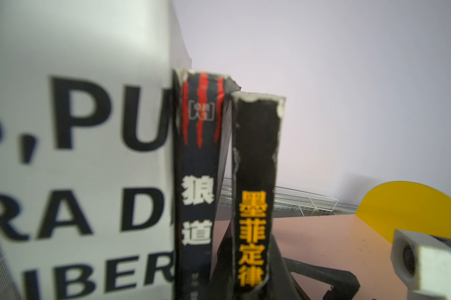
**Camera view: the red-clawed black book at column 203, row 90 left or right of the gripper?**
Left

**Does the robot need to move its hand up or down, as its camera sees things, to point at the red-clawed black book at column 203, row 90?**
Up

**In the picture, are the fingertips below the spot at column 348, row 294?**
No

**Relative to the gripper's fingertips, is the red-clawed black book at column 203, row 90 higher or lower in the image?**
Higher

